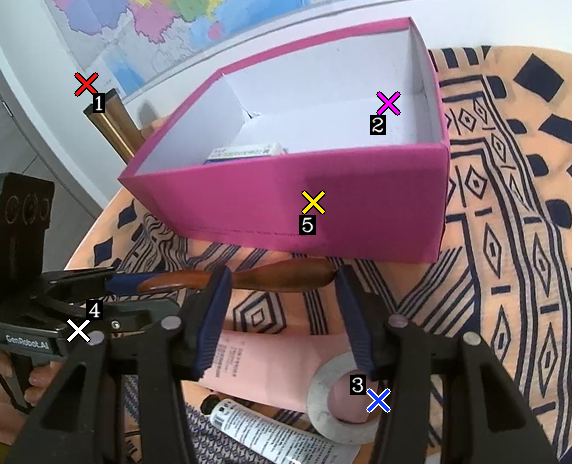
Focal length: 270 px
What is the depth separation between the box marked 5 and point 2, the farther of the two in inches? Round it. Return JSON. {"value_in": 5}
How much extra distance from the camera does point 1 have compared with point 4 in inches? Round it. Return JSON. {"value_in": 17}
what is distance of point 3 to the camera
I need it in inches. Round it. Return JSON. {"value_in": 5}
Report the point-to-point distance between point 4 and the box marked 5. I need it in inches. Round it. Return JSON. {"value_in": 6}
